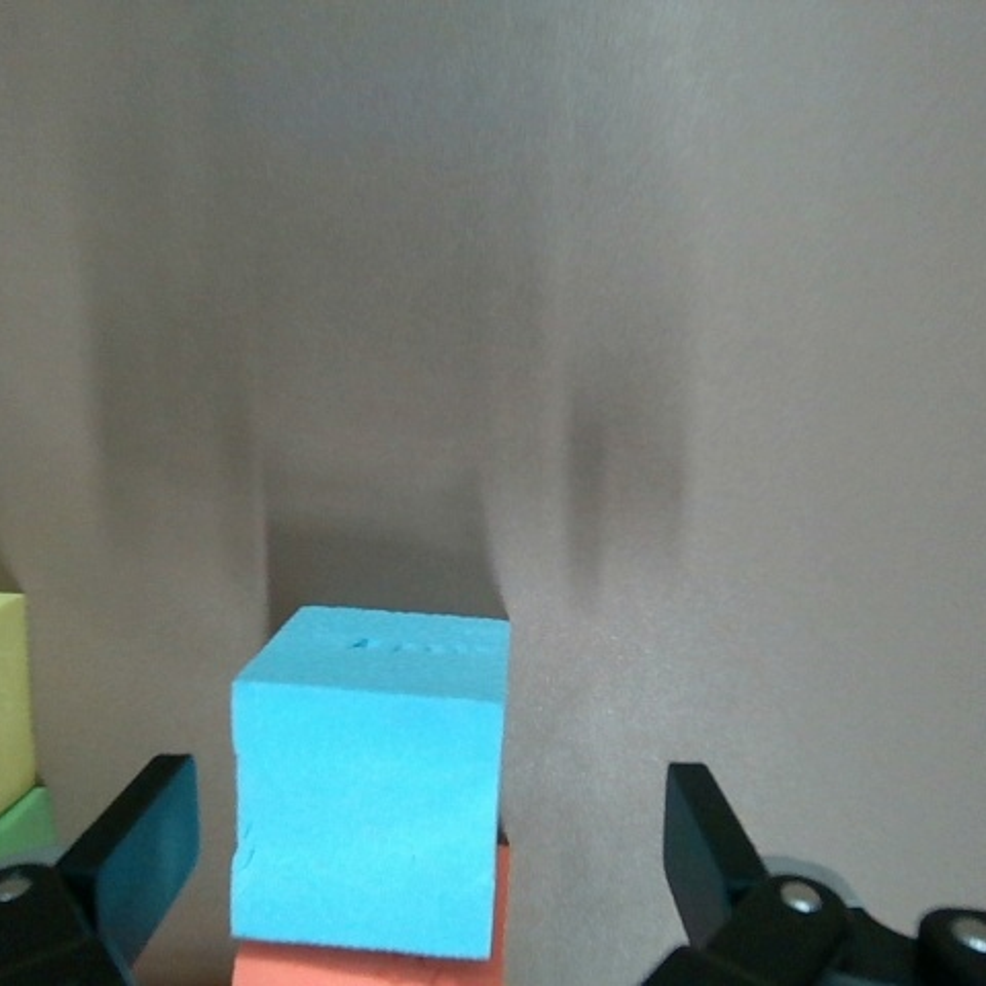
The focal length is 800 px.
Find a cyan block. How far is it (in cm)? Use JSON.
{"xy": [368, 709], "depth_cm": 15.6}
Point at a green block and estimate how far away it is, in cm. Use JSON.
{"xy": [21, 830], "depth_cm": 22.3}
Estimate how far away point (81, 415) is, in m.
0.218
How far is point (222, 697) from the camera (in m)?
0.229
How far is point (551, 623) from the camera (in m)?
0.221
